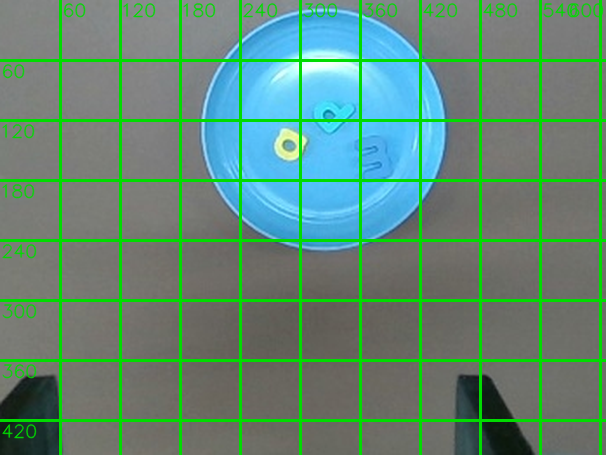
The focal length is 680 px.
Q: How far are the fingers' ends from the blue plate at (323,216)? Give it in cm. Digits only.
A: 40.4
